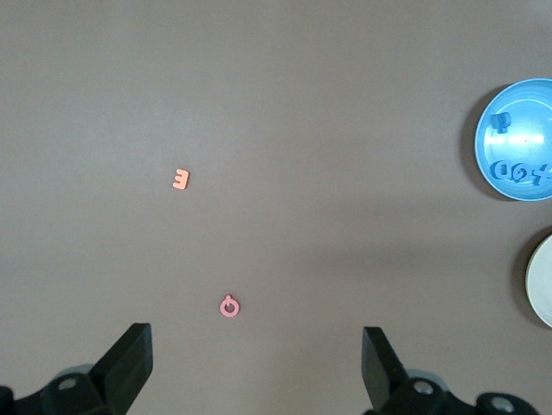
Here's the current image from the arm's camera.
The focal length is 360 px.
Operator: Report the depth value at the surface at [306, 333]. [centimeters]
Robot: 64.1
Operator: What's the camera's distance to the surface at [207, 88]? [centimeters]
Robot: 59.7
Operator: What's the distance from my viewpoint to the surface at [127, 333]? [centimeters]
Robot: 14.0
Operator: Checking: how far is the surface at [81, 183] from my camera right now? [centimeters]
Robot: 61.4
